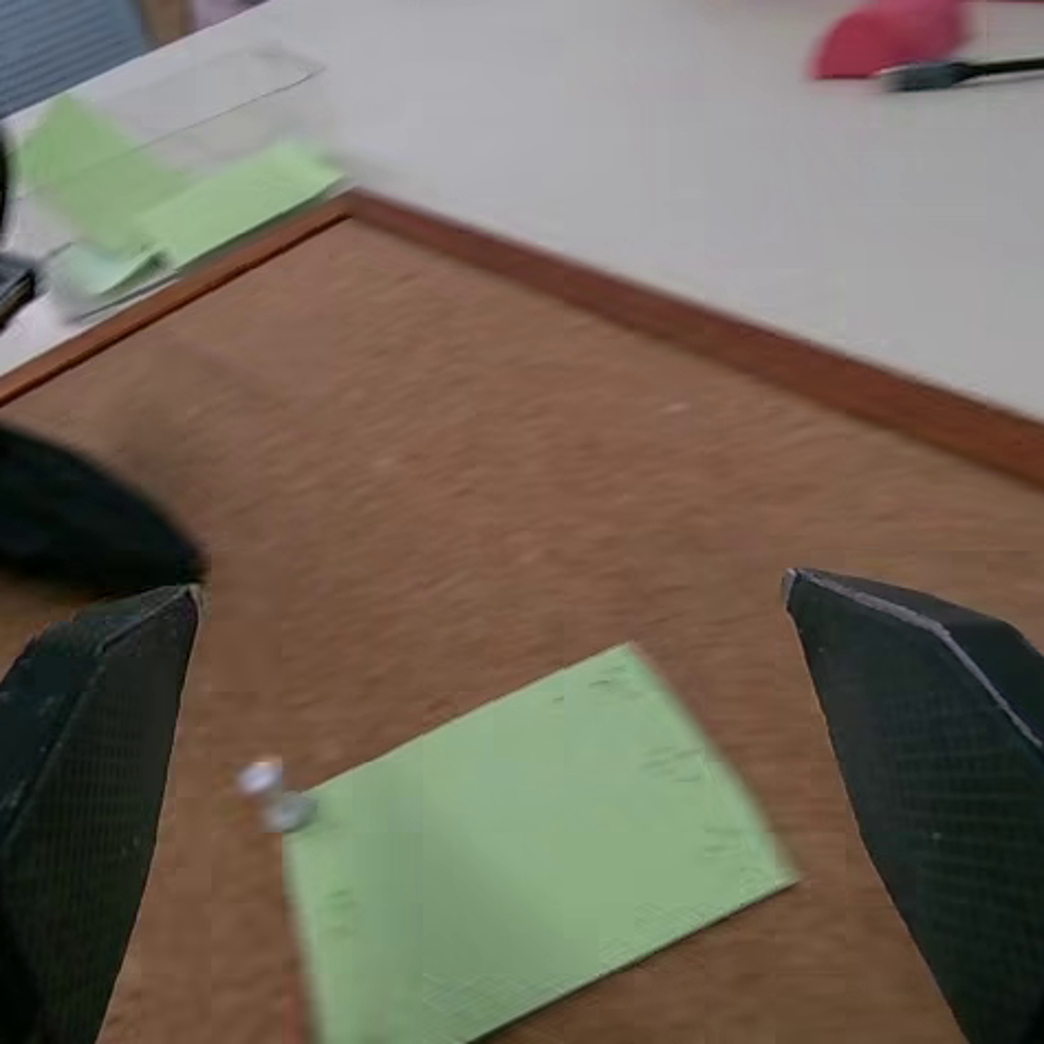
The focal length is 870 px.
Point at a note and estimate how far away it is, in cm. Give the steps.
Pixel: (551, 835)
Edges: (307, 956), (719, 755)
Size in pixels = sqrt((719 - 307)^2 + (956 - 755)^2) = 458 px
Physical size: about 7.6 cm
Distance = focal length * physical size / size in pixels = 870 * 7.6 / 458 = 14.4 cm
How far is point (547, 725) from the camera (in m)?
0.16
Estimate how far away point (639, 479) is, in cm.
20.1
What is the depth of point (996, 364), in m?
0.22
